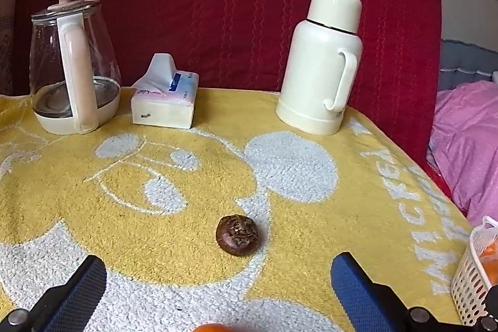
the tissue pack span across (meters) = 0.096
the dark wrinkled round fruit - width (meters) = 0.040
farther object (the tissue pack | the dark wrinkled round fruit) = tissue pack
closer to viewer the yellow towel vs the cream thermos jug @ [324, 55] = yellow towel
